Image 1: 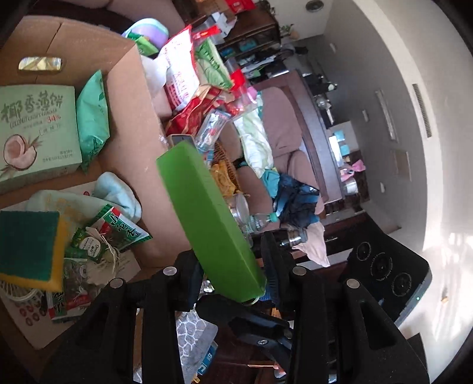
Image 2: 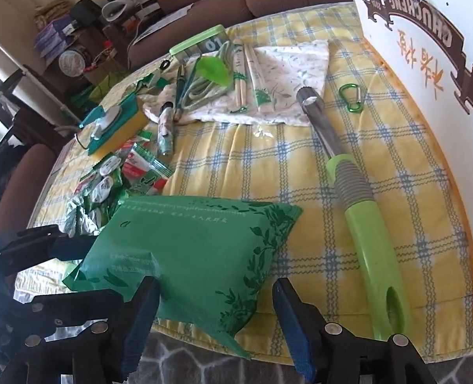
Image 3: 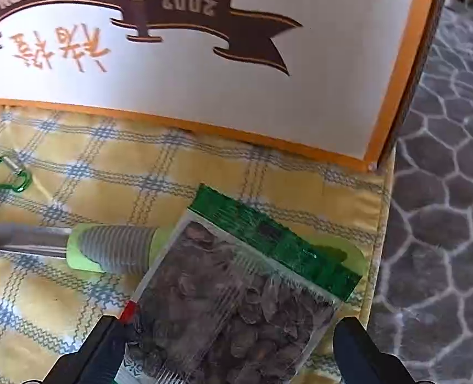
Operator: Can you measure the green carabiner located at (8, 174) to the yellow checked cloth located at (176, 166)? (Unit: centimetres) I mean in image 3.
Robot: 10.7 cm
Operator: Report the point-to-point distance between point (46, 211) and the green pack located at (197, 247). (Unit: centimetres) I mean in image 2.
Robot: 38.1 cm
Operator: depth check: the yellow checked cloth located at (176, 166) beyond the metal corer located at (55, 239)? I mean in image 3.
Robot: yes
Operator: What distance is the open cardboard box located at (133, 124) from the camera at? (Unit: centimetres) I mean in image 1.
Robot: 20.5 cm
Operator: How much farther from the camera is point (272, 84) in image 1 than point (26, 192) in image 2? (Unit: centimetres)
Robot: 93.8 cm
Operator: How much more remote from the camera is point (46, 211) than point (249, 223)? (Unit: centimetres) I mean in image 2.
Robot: 20.5 cm
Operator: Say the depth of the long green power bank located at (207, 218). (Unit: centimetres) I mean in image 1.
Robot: 9.1 cm
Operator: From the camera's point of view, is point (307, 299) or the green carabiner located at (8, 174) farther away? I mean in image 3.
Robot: the green carabiner located at (8, 174)
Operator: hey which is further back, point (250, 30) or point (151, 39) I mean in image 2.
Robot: point (151, 39)
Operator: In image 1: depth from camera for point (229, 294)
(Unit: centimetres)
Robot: 8.8 cm
